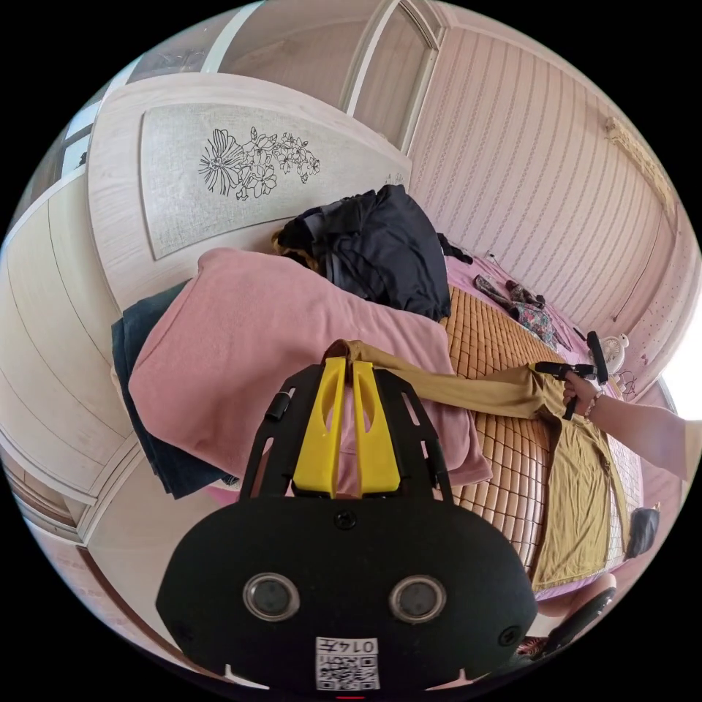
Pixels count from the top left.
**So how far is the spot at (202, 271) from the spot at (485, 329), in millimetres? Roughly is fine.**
Around 768 mm.

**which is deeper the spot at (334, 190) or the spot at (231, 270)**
The spot at (334, 190).

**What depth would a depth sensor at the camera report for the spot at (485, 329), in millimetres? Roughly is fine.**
Around 630 mm.

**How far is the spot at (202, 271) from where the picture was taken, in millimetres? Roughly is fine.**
Around 186 mm.

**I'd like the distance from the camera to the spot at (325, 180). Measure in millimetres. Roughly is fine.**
Around 567 mm.

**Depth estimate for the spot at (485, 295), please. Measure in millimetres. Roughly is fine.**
Around 853 mm.

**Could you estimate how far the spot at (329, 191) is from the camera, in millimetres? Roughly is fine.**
Around 624 mm.

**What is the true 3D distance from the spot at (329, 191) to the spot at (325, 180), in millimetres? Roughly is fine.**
Around 59 mm.

